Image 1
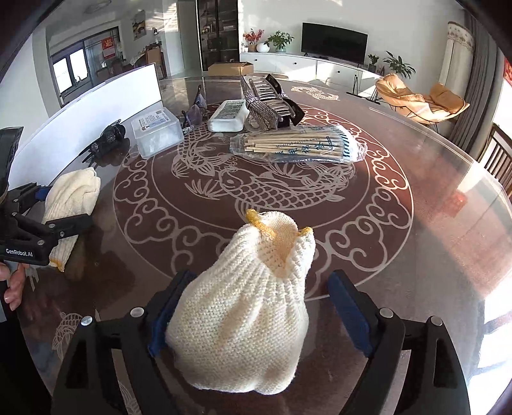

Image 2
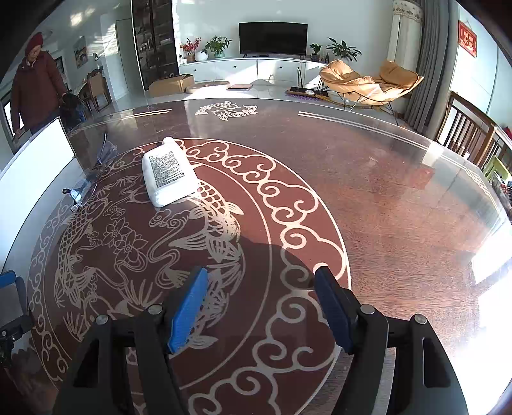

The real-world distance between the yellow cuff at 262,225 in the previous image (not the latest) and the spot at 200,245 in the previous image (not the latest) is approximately 2 inches.
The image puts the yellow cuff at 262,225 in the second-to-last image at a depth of 4 inches.
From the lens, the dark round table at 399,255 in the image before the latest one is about 5 inches away.
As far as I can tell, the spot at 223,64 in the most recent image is 79 inches from the camera.
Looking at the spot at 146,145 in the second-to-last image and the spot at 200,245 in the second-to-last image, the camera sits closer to the spot at 200,245 in the second-to-last image.
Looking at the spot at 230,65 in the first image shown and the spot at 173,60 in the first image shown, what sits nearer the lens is the spot at 230,65 in the first image shown.
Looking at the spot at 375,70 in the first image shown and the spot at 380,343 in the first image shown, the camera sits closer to the spot at 380,343 in the first image shown.
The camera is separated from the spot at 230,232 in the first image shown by 6 inches.
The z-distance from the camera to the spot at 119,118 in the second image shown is 14 inches.
